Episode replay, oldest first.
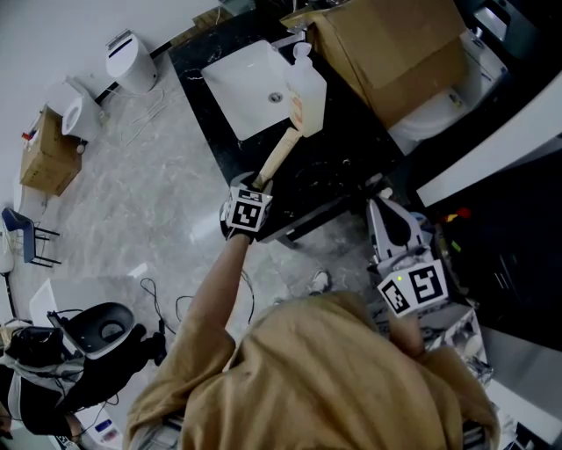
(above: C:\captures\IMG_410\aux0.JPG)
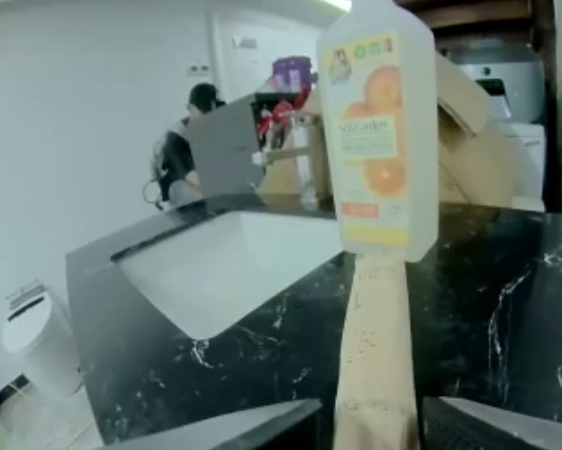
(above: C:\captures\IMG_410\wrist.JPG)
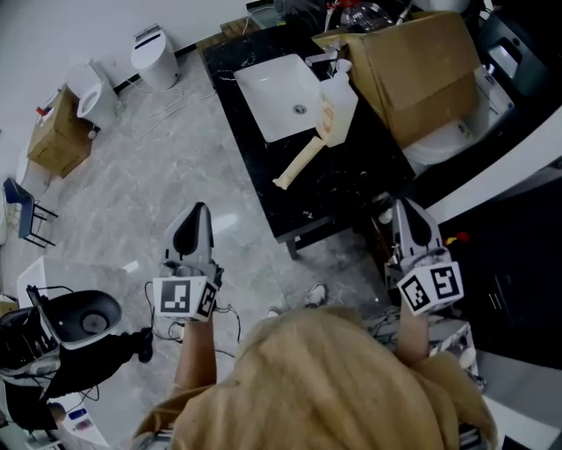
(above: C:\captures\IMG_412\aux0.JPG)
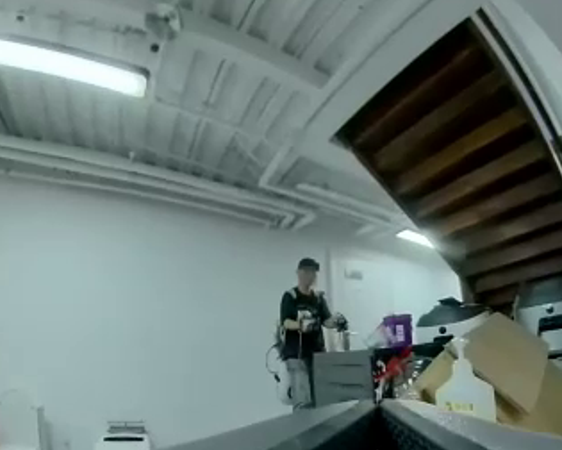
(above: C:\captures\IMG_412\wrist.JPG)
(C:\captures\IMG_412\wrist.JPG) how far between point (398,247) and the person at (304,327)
2.852 m
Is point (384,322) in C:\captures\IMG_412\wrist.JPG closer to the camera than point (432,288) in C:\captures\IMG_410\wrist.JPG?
No
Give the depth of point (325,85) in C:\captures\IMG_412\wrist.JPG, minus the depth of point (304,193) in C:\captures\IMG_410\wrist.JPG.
1.114 m
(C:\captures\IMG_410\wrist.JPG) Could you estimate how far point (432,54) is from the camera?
0.201 m
